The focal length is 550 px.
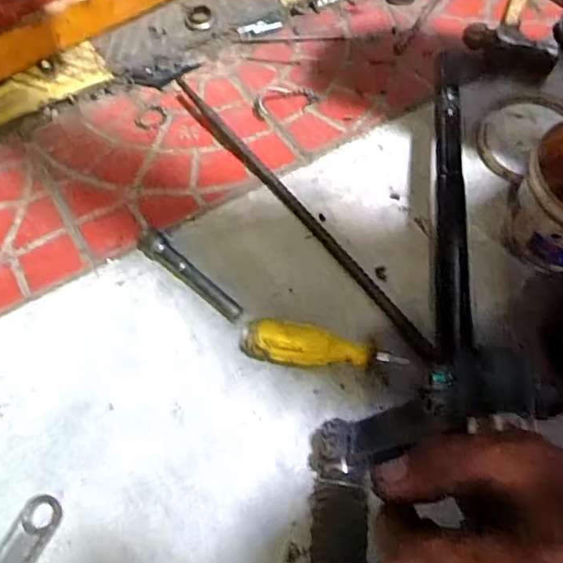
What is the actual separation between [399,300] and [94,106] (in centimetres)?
43.7

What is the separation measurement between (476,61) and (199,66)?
34.0cm

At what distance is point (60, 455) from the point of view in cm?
47.4

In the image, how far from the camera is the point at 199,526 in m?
0.429

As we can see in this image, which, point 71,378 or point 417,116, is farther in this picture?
point 417,116

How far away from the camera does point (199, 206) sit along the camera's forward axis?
583 mm

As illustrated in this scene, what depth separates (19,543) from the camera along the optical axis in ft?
1.439

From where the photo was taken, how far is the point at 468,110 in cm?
62.3

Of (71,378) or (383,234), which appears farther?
(383,234)

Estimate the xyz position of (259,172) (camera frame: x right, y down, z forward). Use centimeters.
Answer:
(-2.3, -11.9, 59.9)

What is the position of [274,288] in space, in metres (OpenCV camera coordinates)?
(-0.006, 0.007, 0.538)

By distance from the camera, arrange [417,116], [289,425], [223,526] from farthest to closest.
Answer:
[417,116] → [289,425] → [223,526]

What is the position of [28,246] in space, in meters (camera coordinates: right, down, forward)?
(-0.258, -0.035, 0.573)

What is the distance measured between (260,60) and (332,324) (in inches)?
14.77

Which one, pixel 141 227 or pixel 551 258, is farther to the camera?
pixel 141 227

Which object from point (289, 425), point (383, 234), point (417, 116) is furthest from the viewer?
point (417, 116)

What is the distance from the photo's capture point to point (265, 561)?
44.3cm

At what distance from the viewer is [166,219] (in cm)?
57.8

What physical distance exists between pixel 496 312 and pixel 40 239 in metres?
0.462

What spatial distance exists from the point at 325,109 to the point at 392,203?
15.2cm

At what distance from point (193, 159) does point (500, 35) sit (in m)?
0.383

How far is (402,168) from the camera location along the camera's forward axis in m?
0.594

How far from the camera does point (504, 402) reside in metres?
0.451
